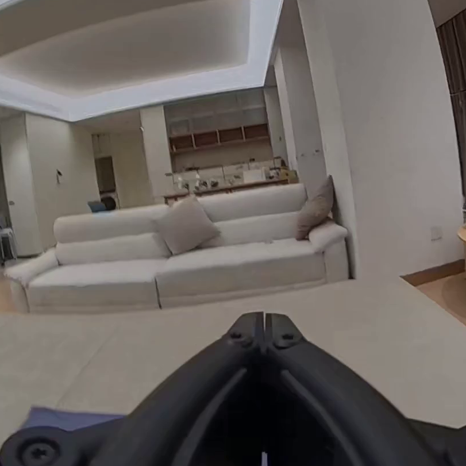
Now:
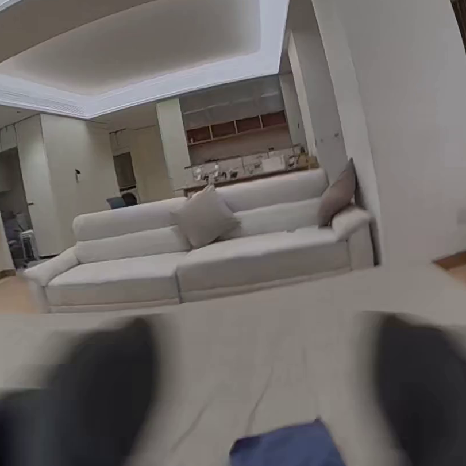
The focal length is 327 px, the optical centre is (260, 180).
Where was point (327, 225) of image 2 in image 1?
[304, 238]
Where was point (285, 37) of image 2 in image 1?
[272, 52]
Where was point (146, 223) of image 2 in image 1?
[127, 228]
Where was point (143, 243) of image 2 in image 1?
[123, 248]
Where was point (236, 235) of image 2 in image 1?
[215, 244]
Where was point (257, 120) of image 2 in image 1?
[240, 131]
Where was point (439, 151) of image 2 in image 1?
[416, 172]
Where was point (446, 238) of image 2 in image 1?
[419, 254]
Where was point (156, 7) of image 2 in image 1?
[147, 15]
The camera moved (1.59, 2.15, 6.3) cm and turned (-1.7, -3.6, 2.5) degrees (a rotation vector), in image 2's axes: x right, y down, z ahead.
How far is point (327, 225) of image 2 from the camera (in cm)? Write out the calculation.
Same point in image 1: (304, 238)
Lens distortion: small
Corrected for the turn = (304, 238) rotated by (1.7, 3.6, -2.5) degrees = (327, 226)
Disparity in y = 226 - 225 = 1 px, too small to triangulate
Depth ≈ 232.4 cm
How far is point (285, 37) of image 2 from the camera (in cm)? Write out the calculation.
Same point in image 1: (272, 52)
Lens distortion: too large to triangulate
Depth ≈ 400.9 cm
